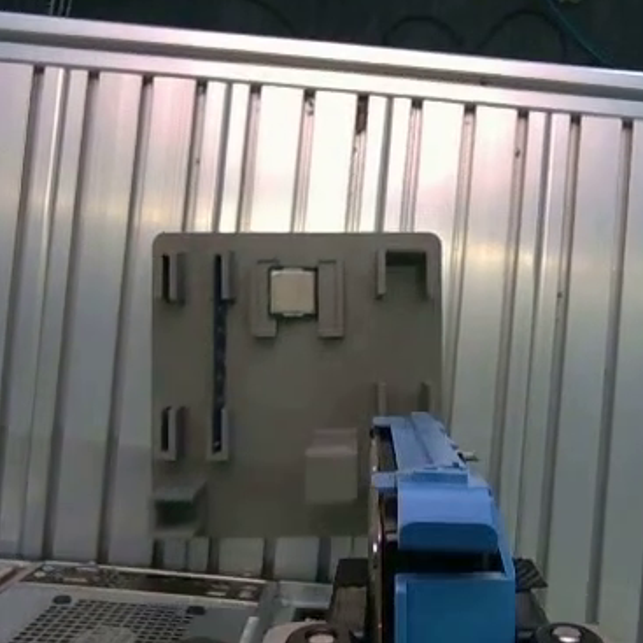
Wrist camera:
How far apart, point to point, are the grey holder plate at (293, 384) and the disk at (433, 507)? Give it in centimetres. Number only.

37.8

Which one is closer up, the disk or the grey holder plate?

disk

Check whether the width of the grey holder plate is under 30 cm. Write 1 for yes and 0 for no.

1

